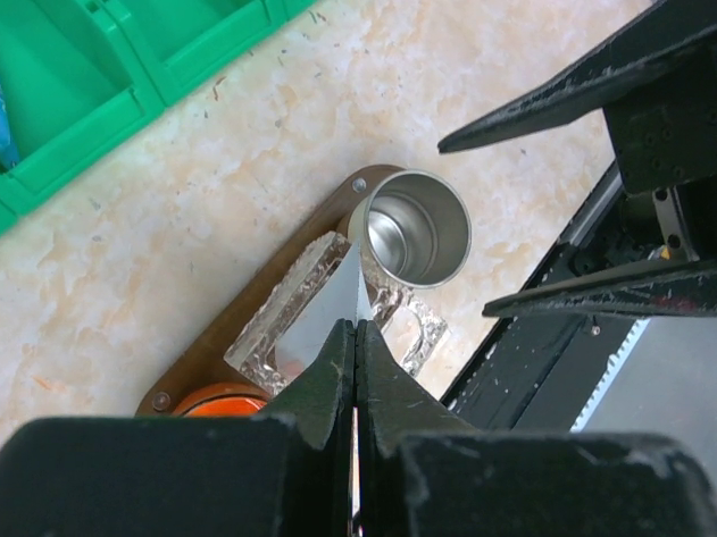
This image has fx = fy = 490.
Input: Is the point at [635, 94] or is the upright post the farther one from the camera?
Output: This photo doesn't show any upright post.
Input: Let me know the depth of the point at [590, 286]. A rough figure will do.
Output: 7 inches
